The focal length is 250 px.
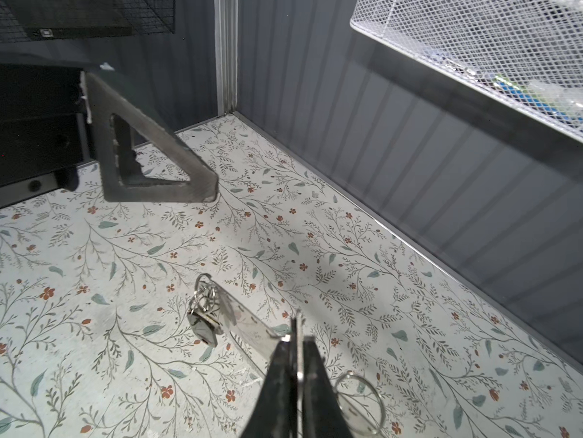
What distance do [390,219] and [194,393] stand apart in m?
0.555

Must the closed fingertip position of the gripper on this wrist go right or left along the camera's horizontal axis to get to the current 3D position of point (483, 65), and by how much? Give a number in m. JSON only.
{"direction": "right", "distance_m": 0.252}

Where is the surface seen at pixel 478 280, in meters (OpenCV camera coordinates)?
(0.446, 0.137, 0.573)

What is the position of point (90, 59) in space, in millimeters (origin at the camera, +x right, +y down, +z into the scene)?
(-428, -319, 529)

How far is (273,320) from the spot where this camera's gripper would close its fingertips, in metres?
0.363

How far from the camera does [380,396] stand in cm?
39.5

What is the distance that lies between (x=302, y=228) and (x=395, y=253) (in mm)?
226

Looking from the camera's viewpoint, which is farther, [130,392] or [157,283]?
[157,283]

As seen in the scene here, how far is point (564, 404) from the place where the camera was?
0.436 meters

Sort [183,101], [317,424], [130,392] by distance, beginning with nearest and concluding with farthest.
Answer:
[317,424], [130,392], [183,101]

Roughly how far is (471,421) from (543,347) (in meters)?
0.254

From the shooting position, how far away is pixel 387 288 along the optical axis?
1.695ft

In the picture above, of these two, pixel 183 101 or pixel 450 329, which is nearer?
pixel 450 329

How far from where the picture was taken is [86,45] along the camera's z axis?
511 mm

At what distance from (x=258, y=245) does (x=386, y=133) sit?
372 millimetres

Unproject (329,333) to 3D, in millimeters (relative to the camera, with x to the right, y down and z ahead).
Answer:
(69, 191, 440)

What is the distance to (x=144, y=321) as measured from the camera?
403 millimetres

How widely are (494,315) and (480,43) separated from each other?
50.0 centimetres

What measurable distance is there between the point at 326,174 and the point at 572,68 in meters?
0.517

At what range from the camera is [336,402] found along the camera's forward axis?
0.067 metres

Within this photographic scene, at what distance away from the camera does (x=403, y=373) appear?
0.421 metres

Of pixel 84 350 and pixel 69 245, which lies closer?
pixel 84 350

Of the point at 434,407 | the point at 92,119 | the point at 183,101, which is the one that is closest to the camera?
the point at 92,119

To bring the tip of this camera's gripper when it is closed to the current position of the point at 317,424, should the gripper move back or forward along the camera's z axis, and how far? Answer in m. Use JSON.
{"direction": "back", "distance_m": 0.034}

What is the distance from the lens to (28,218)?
47.2 cm

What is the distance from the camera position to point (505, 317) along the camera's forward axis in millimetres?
522

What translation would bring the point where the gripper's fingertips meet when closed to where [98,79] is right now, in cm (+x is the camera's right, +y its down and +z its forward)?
(-9.4, -11.1, 2.4)
